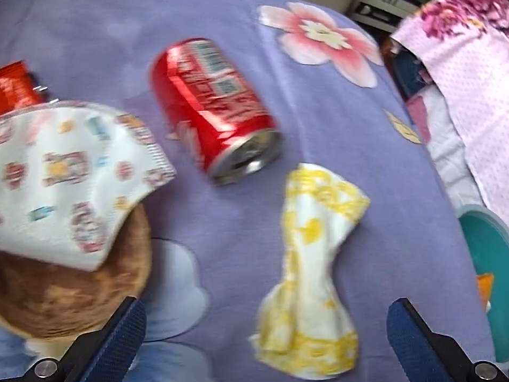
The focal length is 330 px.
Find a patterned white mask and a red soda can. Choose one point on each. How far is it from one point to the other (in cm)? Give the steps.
Patterned white mask: at (65, 183), depth ~ 14.5 cm
Red soda can: at (215, 108), depth ~ 18.1 cm
Difference across the image ~ 8.6 cm
Depth difference = 18.1 - 14.5 = 3.6 cm
Total distance = sqrt(difference across the image**2 + depth difference**2) = sqrt(8.6**2 + 3.6**2) = 9.3 cm
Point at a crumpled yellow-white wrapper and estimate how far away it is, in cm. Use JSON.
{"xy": [316, 274], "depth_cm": 18.5}
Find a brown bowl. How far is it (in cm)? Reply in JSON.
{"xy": [59, 290], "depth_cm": 15.2}
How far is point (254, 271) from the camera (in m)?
0.198
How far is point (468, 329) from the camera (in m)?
0.233
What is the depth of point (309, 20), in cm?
34.5
